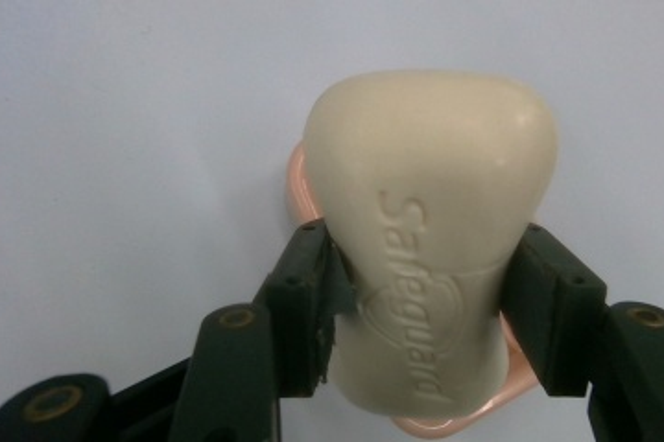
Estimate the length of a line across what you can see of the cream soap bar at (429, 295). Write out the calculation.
Physical size ~ 7.7 cm
Edge pixels: (429, 72), (429, 417)
Apparent size = 417 - 72 = 345 px
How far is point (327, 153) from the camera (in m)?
0.077
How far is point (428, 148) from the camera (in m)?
0.072
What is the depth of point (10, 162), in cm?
16.4
